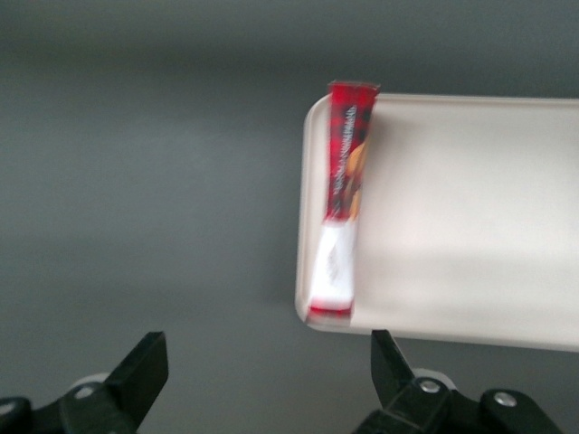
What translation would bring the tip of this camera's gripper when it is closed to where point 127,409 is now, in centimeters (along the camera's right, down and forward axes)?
(-4.2, 0.9, -5.0)

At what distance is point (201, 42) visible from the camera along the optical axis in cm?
40.8

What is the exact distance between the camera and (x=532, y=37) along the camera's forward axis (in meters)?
0.37

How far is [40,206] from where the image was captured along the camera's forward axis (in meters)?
0.45

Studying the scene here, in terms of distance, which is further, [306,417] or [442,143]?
[306,417]

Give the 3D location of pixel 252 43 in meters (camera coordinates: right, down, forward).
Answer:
(-0.045, -0.205, 0.402)

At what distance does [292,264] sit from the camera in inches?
16.49

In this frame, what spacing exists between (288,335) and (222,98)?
11.61 inches

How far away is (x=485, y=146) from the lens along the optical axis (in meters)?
0.39

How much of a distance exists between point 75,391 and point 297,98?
0.36 m

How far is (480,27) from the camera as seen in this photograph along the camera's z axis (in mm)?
376

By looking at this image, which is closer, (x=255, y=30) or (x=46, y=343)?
(x=255, y=30)

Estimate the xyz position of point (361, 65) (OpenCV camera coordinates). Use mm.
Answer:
(78, -175, 391)

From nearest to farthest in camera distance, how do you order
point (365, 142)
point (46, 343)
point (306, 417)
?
point (365, 142), point (306, 417), point (46, 343)

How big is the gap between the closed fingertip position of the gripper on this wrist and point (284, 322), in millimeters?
272

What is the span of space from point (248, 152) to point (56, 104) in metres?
0.25

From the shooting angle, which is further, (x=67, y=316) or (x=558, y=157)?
(x=67, y=316)

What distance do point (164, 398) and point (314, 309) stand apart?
275 millimetres

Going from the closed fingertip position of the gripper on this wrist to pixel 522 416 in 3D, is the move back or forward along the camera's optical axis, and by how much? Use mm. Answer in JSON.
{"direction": "back", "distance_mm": 75}

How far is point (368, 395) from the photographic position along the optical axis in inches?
16.64

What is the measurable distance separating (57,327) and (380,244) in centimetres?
42.9

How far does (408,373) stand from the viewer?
0.371ft

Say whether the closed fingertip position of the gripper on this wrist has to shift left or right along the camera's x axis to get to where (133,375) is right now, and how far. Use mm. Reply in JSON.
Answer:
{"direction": "left", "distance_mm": 41}

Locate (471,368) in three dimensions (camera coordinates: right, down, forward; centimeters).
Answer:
(21.0, 17.1, 40.7)

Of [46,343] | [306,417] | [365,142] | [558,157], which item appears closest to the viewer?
[365,142]

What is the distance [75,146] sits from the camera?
1.426 feet

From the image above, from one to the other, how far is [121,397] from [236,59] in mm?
383
